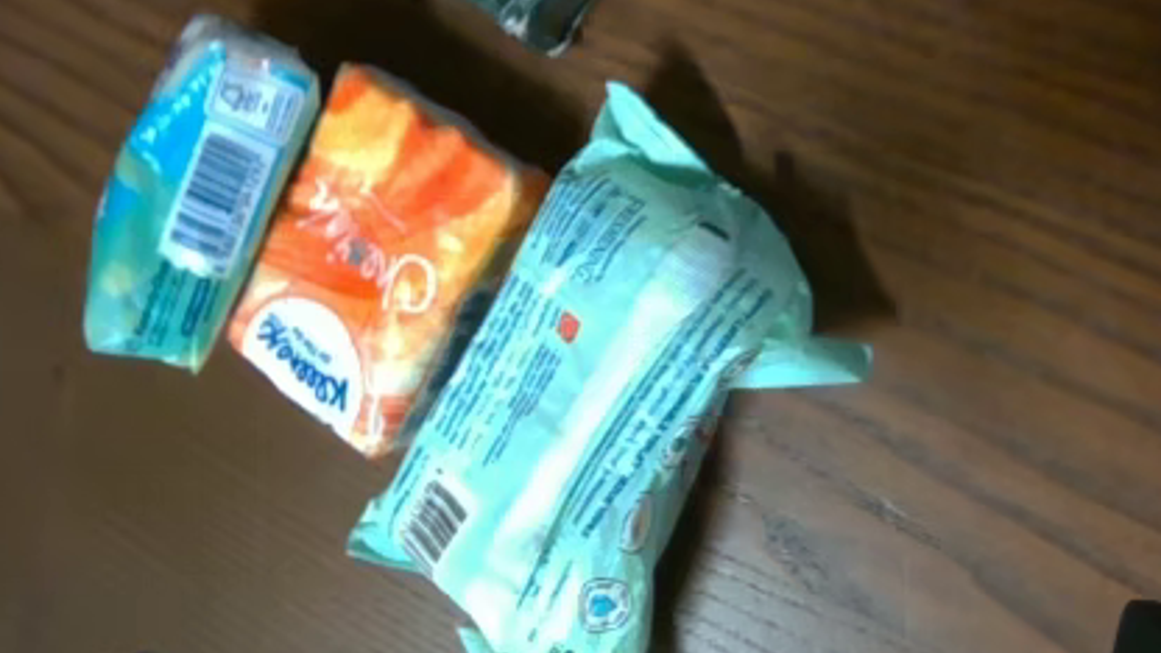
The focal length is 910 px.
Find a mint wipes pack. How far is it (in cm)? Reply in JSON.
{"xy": [648, 316], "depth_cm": 17.3}
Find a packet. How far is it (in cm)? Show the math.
Position in the image: (216, 140)
Endpoints: (121, 353), (258, 38)
Apparent span = √((258 - 121)² + (353 - 38)²) = 344 px
Actual span ≈ 7.5 cm
Depth = focal length · actual span / apparent span = 910 · 7.5 / 344 = 19.8 cm
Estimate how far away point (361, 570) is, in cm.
23.9
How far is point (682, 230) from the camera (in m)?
0.17
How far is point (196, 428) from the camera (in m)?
0.25
